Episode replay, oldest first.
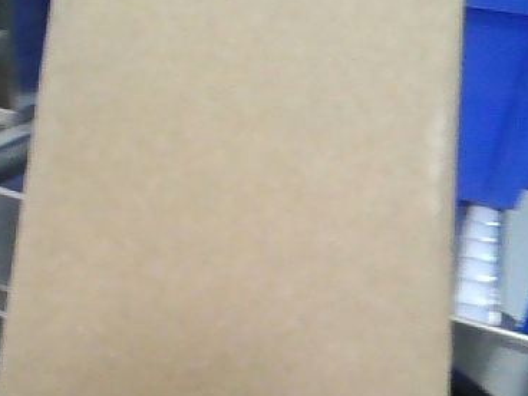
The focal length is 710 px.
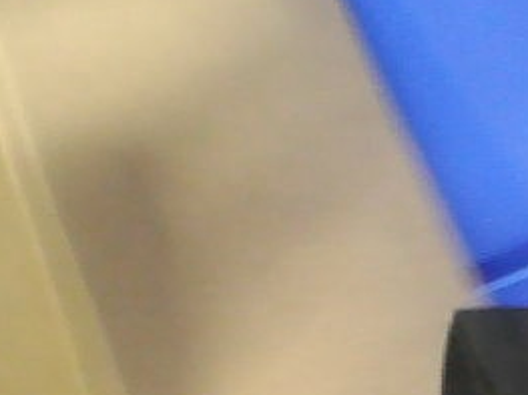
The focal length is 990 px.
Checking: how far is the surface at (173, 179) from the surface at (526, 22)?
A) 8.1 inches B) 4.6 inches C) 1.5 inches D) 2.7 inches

B) 4.6 inches

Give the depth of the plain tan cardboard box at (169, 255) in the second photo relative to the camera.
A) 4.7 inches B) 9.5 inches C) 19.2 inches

B) 9.5 inches

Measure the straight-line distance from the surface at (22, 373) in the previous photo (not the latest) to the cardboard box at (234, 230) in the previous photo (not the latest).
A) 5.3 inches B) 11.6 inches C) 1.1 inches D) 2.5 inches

C) 1.1 inches

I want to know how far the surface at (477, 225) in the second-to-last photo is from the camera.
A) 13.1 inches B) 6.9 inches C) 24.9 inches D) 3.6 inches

C) 24.9 inches

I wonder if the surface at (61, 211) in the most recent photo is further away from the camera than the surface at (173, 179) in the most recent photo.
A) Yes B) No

B) No

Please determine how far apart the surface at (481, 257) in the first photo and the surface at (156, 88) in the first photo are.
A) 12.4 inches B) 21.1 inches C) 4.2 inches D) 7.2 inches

B) 21.1 inches

